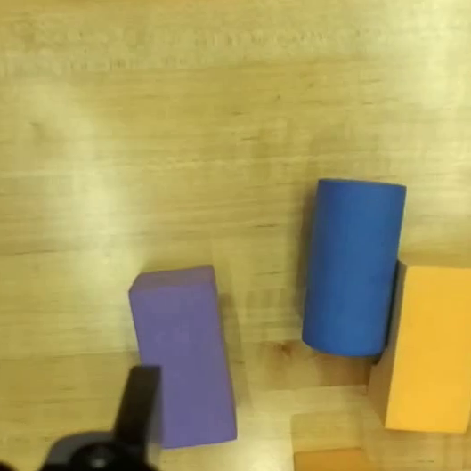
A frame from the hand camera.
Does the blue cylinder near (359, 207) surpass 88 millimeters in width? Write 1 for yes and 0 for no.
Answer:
0
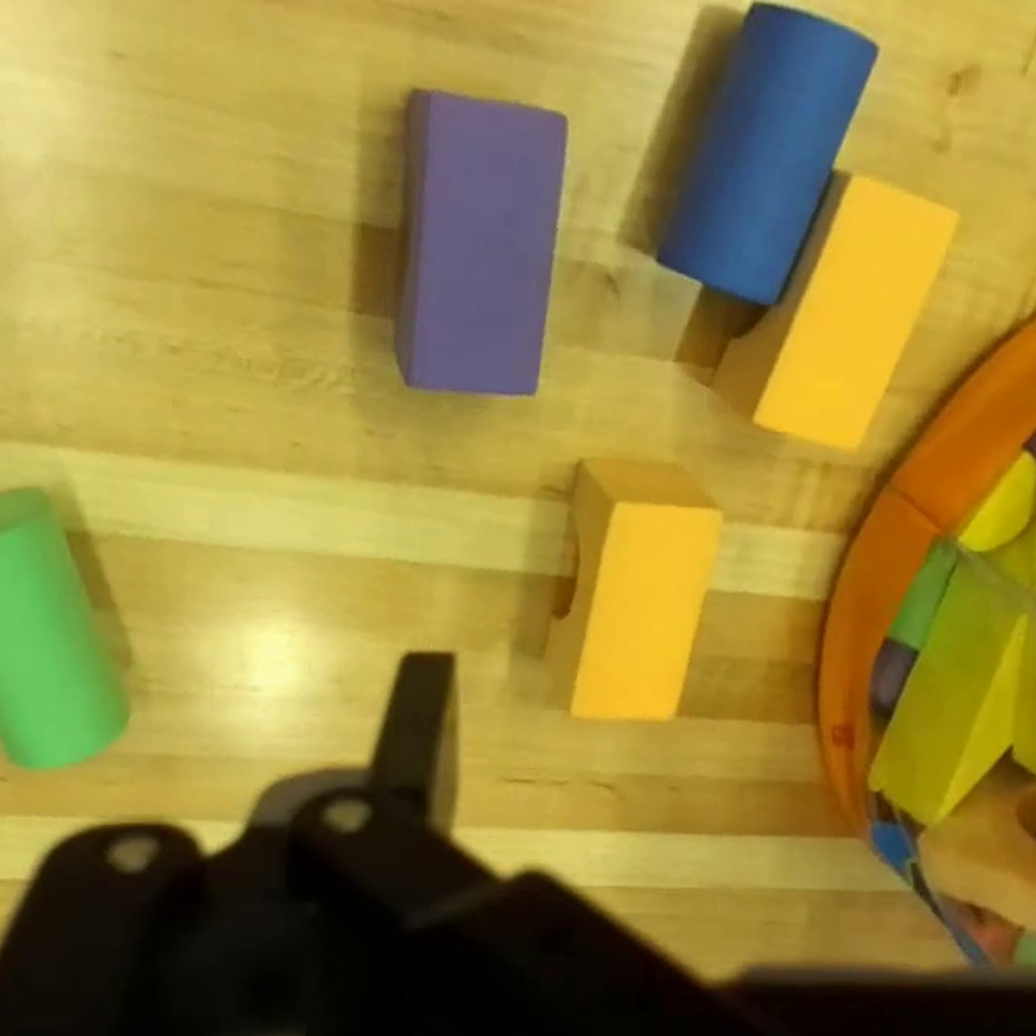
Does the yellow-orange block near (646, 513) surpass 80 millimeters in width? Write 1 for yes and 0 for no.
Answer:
0
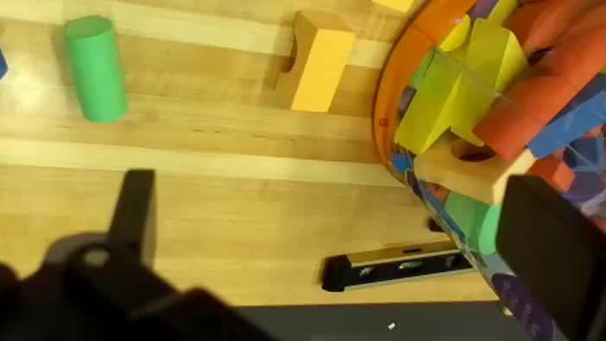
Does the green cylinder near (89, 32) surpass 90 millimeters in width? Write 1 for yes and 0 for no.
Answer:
0
